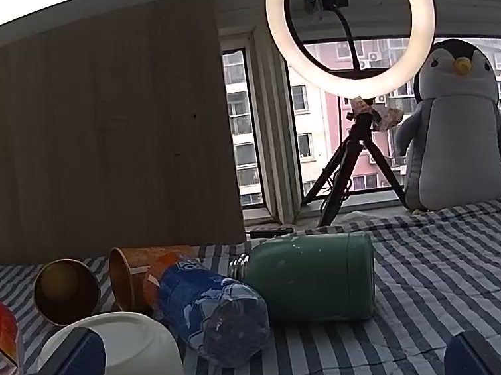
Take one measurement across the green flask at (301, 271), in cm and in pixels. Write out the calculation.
True size ≈ 7.3 cm
Edges: (300, 235), (303, 321)
Apparent size = √((303 − 300)² + (321 − 235)²) = 86 px
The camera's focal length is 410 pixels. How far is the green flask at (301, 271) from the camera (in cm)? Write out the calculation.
Distance = focal length × true size ÷ apparent size = 410 × 7.3 ÷ 86 = 34.8 cm
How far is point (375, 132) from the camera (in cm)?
64.0
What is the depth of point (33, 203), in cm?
61.8
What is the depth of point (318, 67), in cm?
59.2
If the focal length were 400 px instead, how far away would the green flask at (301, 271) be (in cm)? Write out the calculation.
Distance = focal length × true size ÷ apparent size = 400 × 7.3 ÷ 86 = 34.0 cm
